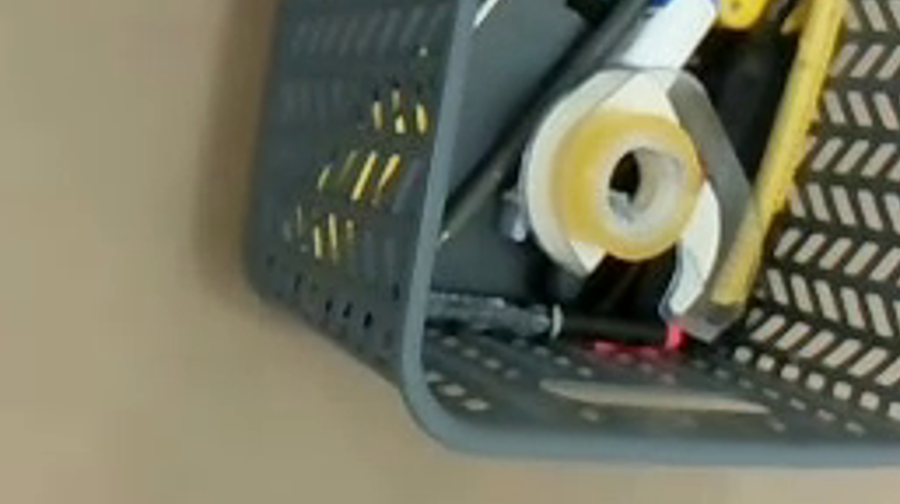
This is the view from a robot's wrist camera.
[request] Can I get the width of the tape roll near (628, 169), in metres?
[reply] Maybe 0.046 metres.
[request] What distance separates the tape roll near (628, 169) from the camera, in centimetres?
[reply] Roughly 38.7 centimetres from the viewpoint.
